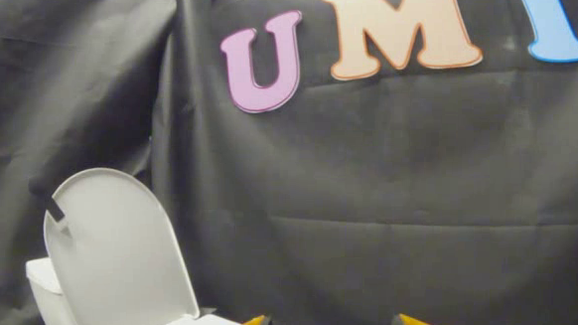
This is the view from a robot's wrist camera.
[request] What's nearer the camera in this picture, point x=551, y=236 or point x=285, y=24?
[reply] point x=551, y=236
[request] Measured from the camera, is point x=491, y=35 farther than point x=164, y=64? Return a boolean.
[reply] false
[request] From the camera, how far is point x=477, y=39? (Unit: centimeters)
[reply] around 54.3 cm
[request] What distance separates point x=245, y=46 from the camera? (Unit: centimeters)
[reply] around 86.2 cm
